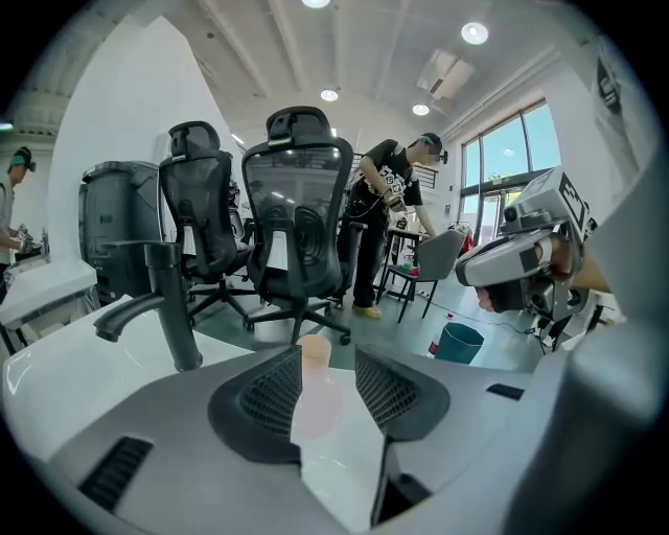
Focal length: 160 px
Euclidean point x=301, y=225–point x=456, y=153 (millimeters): 6581
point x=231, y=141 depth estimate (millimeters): 2498
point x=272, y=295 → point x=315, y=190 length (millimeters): 493
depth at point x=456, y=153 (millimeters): 3849
